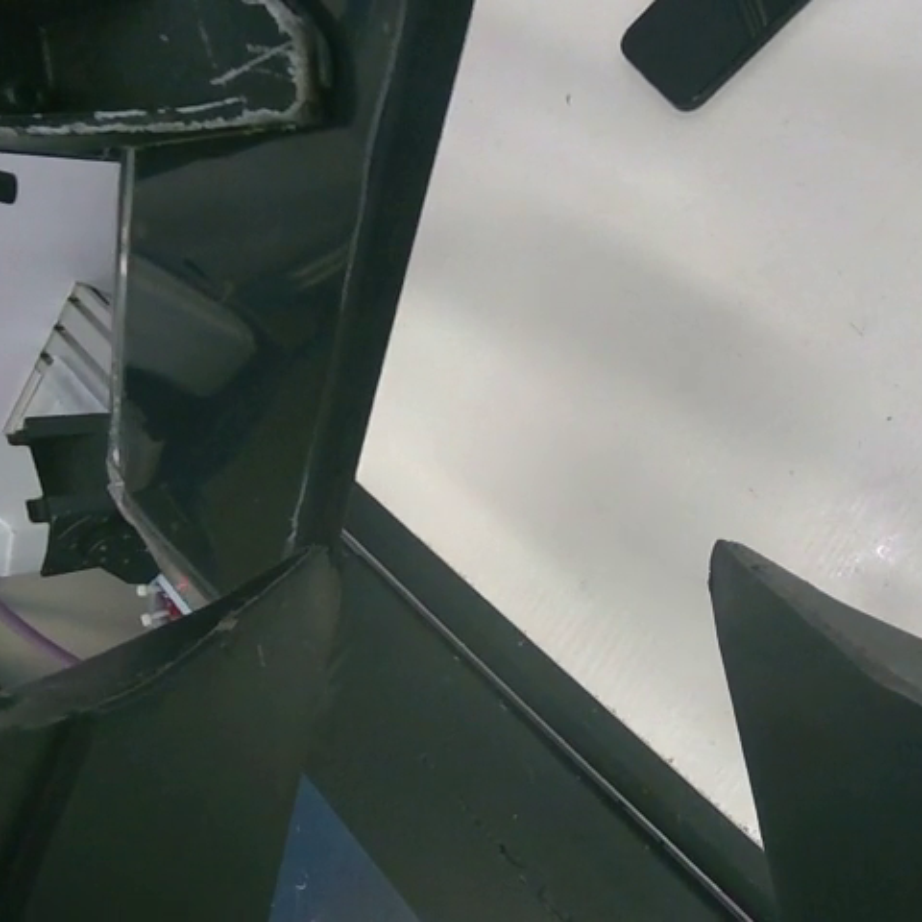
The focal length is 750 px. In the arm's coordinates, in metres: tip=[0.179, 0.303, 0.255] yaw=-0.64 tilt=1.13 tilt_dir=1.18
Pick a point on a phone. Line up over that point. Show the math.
Phone: pixel (686, 47)
Spot straight below the gripper: (759, 588)
Error right in the image ≈ -0.018 m
Error up in the image ≈ 0.293 m
Image right, in the arm's axes = (cos(yaw), sin(yaw)) = (cos(-0.64), sin(-0.64)) = (0.802, -0.597)
Image up, in the arm's axes = (-sin(yaw), cos(yaw)) = (0.597, 0.802)
Move = error right × image right + error up × image up = -0.018 × (0.802, -0.597) + 0.293 × (0.597, 0.802) = (0.160, 0.246) m
New position = tip + move = (0.179, 0.303) + (0.160, 0.246) = (0.339, 0.549) m
Length of the move = √(0.160² + 0.246²) = 0.293 m
Lined up before moving (within 0.02 m)? 0.293 ≥ 0.02, so no
